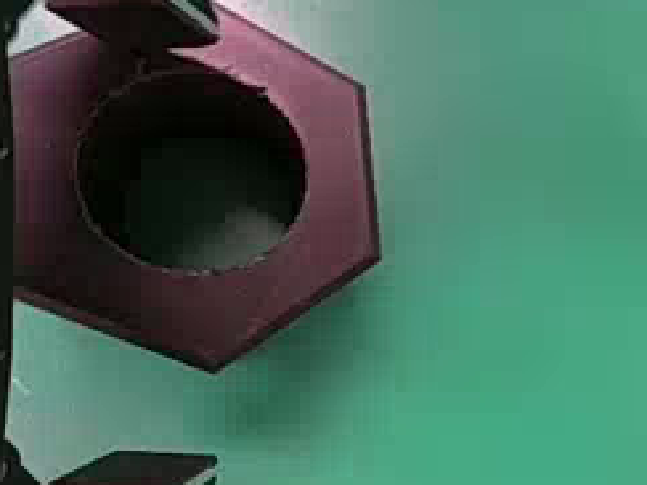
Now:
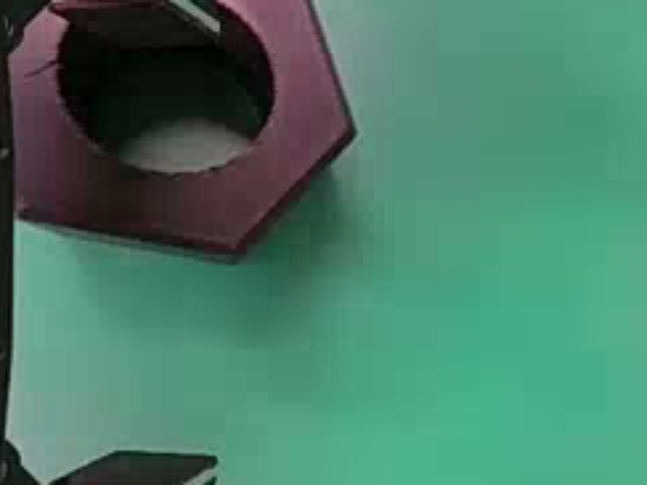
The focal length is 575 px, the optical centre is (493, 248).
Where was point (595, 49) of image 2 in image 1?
[644, 120]
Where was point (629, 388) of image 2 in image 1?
out of view
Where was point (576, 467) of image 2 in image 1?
out of view
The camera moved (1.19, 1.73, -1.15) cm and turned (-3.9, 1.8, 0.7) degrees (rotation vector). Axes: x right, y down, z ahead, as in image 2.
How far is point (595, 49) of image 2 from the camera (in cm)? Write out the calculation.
Match in image 1: (644, 120)
Lens distortion: small
With the camera's turn undone = (644, 120) rotated by (3.9, -1.8, -0.7) degrees = (626, 78)
Shift in x = 626 - 595 = 31 px
Pixels from centre = 626 - 493 = 133 px
Depth = (focal length · move right - pixels from centre · move ahead) / shift = (575 · 1.19 - 133 · (-1.15)) / 31 = (684.25 - (-152.95)) / 31 = 837.2 / 31 = 27.0 cm
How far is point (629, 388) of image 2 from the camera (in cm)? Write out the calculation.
Match in image 1: out of view, so can't triangulate
Estimated depth ≈ 27.1 cm
